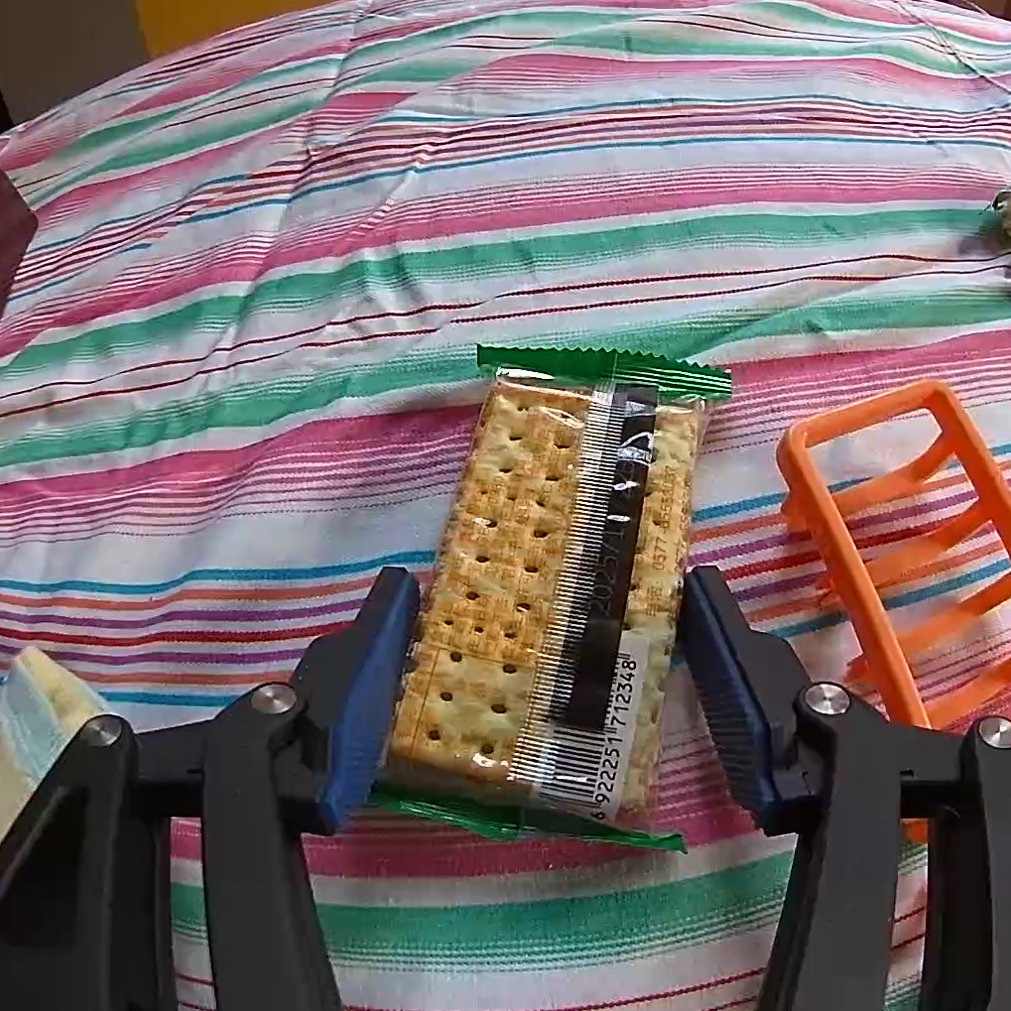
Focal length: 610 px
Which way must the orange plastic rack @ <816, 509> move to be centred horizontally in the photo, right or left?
left
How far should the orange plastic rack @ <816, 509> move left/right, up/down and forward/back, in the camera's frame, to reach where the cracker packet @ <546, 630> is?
left 5.2 cm / down 1.9 cm / back 0.6 cm
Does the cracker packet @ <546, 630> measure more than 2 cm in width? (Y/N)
Y
